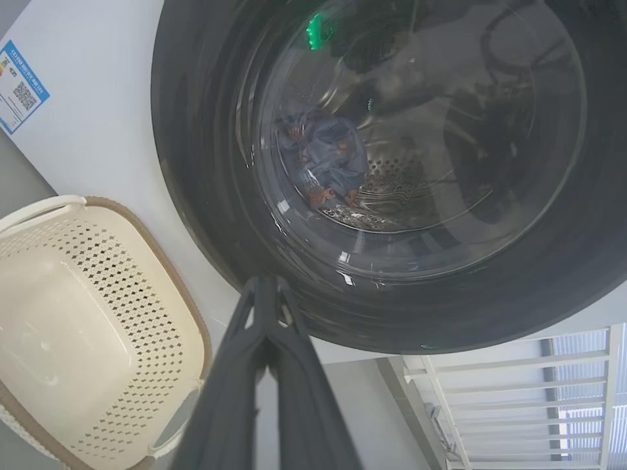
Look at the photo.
What's the camera's distance to the clothes at pixel 330,156 (centimetres)? Roughly is fine. ~40 cm
What is the distance between the camera and pixel 269,193 (centimetres)? Roughly is fine. ~37 cm
In this image, which is closer: pixel 190,192 or pixel 152,256? pixel 190,192
